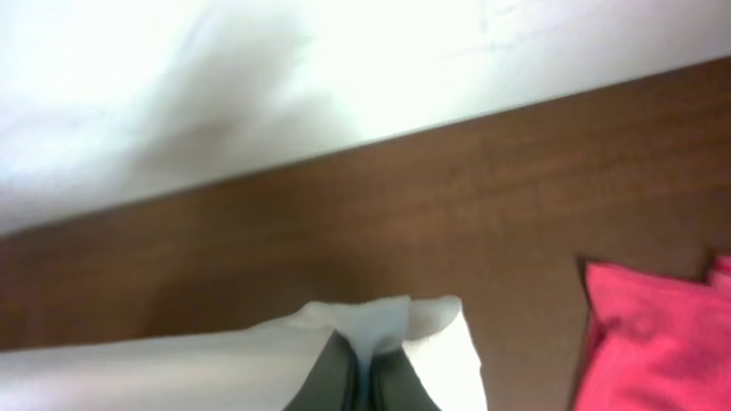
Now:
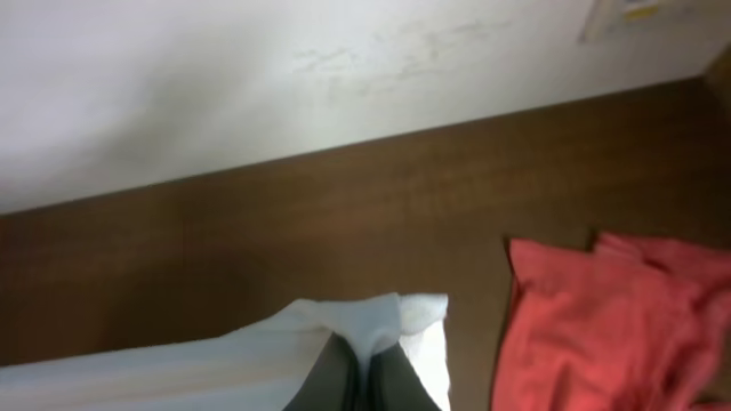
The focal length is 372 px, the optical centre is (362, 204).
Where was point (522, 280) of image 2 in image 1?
[604, 317]
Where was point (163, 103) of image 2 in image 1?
[158, 110]
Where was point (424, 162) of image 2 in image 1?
[472, 160]
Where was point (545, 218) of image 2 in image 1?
[636, 233]
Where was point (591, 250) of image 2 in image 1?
[705, 281]
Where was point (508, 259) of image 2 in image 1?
[584, 288]
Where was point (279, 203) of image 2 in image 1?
[302, 213]
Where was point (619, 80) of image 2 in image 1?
out of view
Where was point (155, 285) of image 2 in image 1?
[176, 305]
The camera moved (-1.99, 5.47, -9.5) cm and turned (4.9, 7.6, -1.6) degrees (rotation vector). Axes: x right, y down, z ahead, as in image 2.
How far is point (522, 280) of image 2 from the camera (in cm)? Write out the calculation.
Match in image 1: (604, 317)
Lens distortion: small
Without the rotation = (604, 317) rotated by (-4.9, -7.6, 1.6) degrees = (541, 349)
Disparity in y = 349 - 280 = 69 px
Pixels from centre = 349 - 204 = 145 px
Depth = (focal length * move down - pixels from centre * move ahead) / disparity = (372 * 5.47 - 145 * (-9.5)) / 69 = (2034.84 - (-1377.5)) / 69 = 3412.34 / 69 = 49.5 cm
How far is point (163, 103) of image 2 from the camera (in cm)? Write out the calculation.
Match in image 1: (158, 110)
Lens distortion: small
Without the rotation = (158, 110) rotated by (-4.9, -7.6, 1.6) degrees = (96, 130)
Disparity in x = 96 - 163 = -67 px
Pixels from centre = 96 - 362 = -266 px
Depth = (focal length * move right - pixels from centre * move ahead) / disparity = (372 * (-1.99) - (-266) * (-9.5)) / (-67) = (-740.28 - 2527) / (-67) = -3267.28 / (-67) = 48.8 cm
